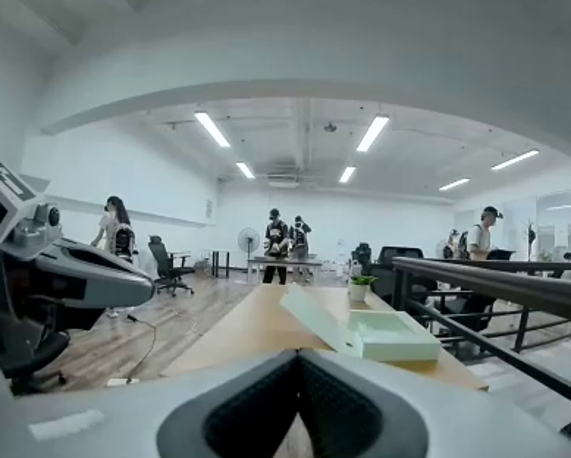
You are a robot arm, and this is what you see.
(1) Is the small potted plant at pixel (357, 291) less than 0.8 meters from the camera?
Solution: No.
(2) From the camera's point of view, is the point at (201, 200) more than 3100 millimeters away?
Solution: Yes.
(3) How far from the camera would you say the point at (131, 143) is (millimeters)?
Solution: Roughly 3464 millimeters.
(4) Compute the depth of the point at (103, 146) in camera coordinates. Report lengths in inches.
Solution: Roughly 113 inches.
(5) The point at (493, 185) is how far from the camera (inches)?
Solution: Roughly 171 inches.
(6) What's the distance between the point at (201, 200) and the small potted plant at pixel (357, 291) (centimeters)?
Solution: Roughly 564 centimeters.
